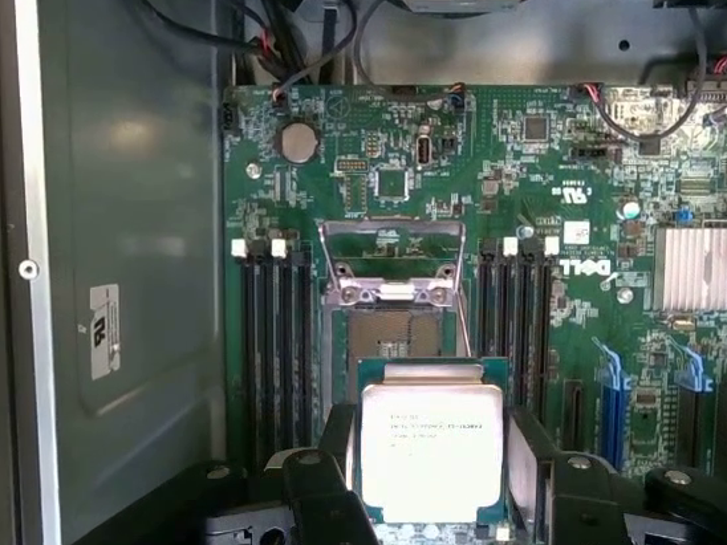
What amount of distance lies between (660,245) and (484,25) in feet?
0.479

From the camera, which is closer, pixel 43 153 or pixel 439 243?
pixel 43 153

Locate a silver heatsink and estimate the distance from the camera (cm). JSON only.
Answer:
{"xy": [702, 267], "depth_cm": 24.9}

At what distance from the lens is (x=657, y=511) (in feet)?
0.311

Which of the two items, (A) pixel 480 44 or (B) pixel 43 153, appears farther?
(A) pixel 480 44

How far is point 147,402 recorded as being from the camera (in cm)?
20.7

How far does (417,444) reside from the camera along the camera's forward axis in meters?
0.138

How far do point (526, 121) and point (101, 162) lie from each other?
0.195 meters

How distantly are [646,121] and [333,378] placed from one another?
0.209 metres

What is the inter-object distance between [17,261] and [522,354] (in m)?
0.221

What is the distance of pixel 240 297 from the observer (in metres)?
0.277

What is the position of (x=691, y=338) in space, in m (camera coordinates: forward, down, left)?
(0.264, 0.035, -0.172)

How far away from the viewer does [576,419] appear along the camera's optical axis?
0.265 m

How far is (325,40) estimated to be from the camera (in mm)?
285

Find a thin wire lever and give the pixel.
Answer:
(463, 320)

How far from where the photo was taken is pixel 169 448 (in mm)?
229

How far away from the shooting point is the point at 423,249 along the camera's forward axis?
27.2cm

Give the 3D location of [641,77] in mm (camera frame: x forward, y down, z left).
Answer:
(269, -104, -148)

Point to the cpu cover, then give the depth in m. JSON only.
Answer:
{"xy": [394, 249], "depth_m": 0.273}

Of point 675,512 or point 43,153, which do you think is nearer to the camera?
point 675,512
